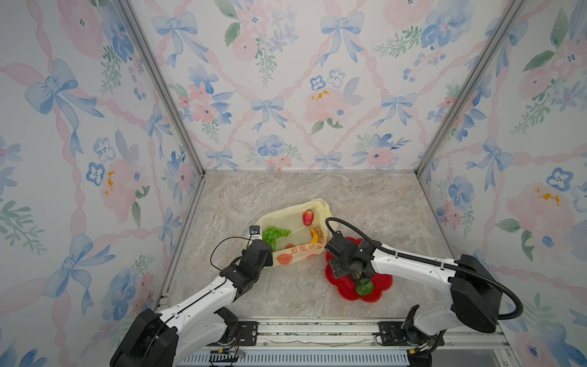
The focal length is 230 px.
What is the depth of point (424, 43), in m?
0.804
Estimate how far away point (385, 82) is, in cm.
91.3
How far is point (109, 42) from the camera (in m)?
0.661
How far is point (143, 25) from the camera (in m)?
0.756
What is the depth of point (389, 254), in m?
0.559
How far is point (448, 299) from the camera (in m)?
0.535
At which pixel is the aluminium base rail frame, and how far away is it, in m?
(273, 342), 0.743 m
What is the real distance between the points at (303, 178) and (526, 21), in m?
0.940
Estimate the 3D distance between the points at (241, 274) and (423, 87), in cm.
97.3
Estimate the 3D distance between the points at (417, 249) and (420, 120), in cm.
57.3
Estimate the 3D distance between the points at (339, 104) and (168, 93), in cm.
69.9
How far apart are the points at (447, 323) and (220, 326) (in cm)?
57.4
